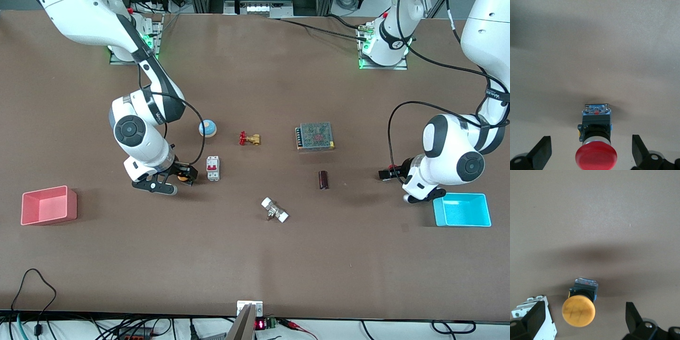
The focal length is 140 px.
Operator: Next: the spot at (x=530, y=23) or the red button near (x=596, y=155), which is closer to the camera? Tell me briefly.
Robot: The red button near (x=596, y=155), I think.
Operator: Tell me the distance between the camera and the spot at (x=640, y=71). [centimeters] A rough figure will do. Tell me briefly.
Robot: It's roughly 17 centimetres from the lens.
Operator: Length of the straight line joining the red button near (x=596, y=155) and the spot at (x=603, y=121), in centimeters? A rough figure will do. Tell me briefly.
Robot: That's roughly 4 centimetres.
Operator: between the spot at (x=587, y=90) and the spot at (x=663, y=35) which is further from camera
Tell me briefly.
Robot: I'd go with the spot at (x=587, y=90).
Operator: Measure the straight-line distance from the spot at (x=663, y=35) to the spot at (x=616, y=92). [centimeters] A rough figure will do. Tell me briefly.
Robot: Just about 9 centimetres.
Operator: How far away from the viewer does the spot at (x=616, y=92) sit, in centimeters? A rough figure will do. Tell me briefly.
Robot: Depth: 18 centimetres.
